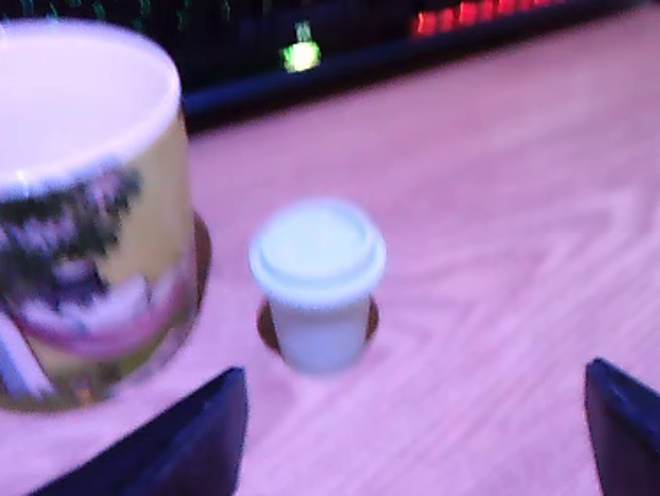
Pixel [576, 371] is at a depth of 22.9 cm.
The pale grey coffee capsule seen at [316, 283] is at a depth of 20.5 cm.
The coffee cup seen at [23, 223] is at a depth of 17.9 cm.
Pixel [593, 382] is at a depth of 12.1 cm.
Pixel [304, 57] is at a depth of 33.6 cm.
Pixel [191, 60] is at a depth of 31.5 cm.
